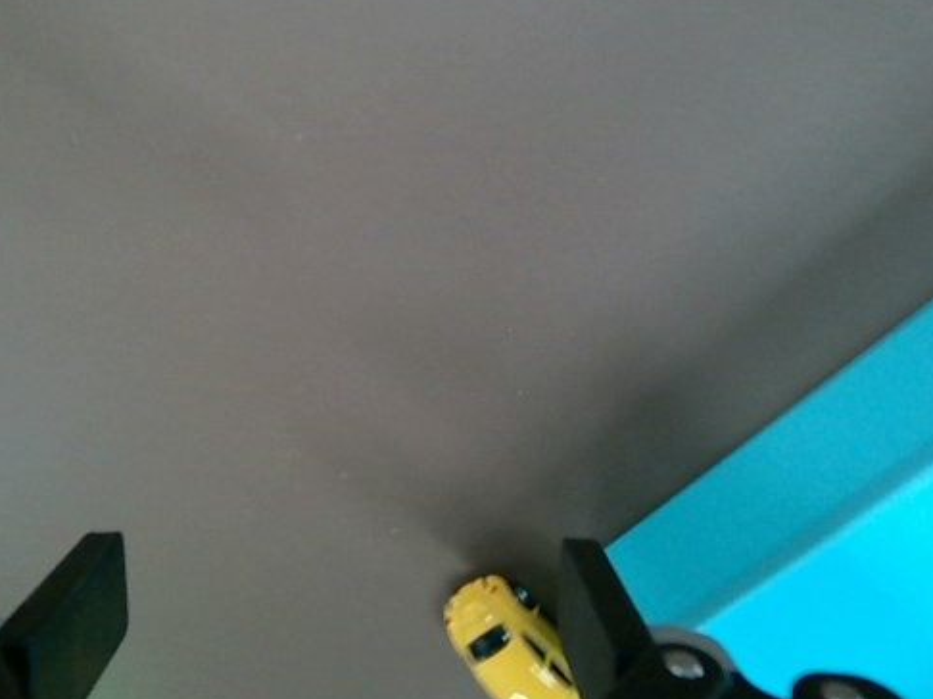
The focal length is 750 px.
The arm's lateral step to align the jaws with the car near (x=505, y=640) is 3 in to the right.
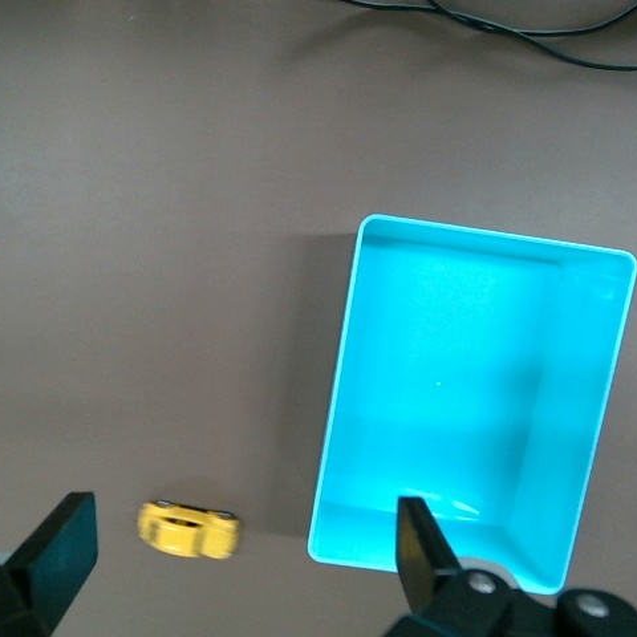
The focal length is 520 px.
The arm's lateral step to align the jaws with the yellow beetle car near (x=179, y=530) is 4 in to the left.
